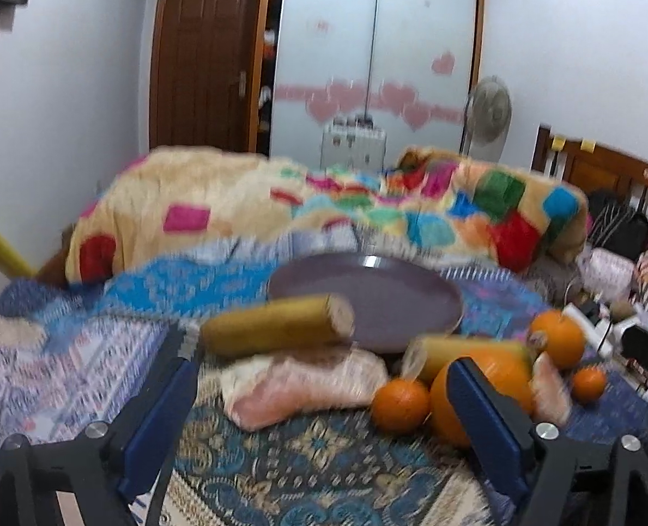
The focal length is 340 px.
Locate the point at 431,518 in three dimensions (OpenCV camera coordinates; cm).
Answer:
(5.6, 13.2, 12.9)

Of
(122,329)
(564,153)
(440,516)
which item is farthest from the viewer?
(564,153)

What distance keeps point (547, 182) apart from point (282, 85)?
1743mm

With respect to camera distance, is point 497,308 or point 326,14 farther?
point 326,14

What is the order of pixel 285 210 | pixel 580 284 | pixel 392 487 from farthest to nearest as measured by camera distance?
1. pixel 580 284
2. pixel 285 210
3. pixel 392 487

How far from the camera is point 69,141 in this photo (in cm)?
131.4

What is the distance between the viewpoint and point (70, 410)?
167 mm

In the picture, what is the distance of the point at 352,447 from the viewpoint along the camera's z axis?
18.1cm

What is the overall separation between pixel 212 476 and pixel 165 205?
600 millimetres

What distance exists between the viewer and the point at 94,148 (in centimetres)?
161.7

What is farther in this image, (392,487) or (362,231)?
(362,231)

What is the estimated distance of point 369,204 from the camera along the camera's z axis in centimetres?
79.8

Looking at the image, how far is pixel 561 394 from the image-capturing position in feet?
0.629

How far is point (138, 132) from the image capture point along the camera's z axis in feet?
7.589

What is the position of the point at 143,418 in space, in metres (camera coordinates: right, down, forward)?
(-0.044, 0.038, 0.067)

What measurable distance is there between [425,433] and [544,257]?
0.764 meters

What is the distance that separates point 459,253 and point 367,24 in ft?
6.231

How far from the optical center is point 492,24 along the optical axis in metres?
1.688

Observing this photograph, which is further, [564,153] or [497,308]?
[564,153]

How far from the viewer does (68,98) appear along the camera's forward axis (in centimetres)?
121.1

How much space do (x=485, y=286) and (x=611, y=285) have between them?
0.733 meters

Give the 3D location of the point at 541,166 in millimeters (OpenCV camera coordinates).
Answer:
(1182, -530, 1486)

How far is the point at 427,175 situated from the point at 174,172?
0.795 meters
